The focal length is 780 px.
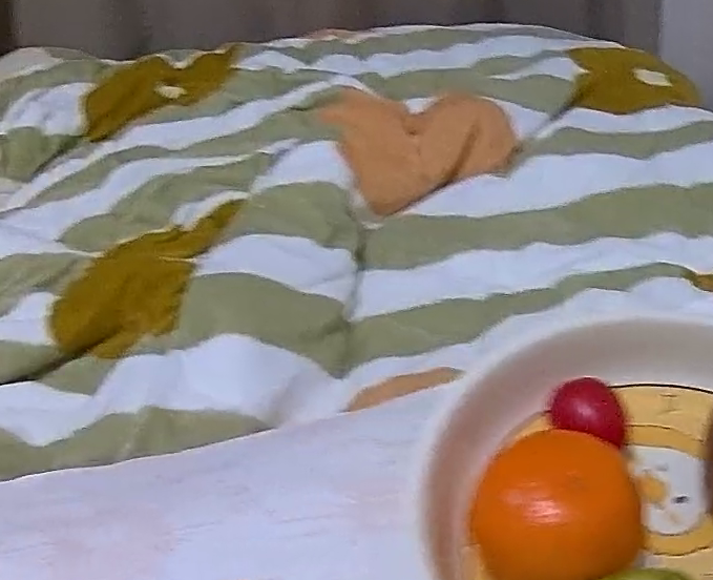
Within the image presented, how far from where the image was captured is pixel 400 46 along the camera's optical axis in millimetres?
1146

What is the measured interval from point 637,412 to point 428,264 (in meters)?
0.438

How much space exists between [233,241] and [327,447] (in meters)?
0.405

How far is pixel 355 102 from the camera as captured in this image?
34.98 inches

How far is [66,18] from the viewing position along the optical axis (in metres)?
1.222

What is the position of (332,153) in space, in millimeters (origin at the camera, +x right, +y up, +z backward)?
(-26, 136, -780)

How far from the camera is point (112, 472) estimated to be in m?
0.331

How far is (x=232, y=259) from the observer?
2.178 feet

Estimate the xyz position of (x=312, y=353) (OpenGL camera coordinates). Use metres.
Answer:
(-0.034, -0.048, -0.606)

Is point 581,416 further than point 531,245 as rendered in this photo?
No

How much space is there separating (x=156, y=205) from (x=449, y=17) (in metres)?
0.784

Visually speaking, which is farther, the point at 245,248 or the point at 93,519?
the point at 245,248

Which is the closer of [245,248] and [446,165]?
[245,248]

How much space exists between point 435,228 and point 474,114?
0.182 metres

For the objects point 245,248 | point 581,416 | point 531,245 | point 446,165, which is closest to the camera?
point 581,416

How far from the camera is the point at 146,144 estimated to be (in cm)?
93.6

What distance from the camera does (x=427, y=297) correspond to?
2.270 feet

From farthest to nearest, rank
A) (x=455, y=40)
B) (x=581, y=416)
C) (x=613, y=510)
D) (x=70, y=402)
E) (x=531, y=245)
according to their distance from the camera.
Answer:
(x=455, y=40) → (x=531, y=245) → (x=70, y=402) → (x=581, y=416) → (x=613, y=510)

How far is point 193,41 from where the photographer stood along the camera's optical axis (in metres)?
1.325

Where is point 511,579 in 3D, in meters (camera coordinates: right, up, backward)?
(0.047, -0.089, -0.228)

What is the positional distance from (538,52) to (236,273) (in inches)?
26.17

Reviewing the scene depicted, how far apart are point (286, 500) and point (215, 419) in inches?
9.75

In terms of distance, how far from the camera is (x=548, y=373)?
0.304 m
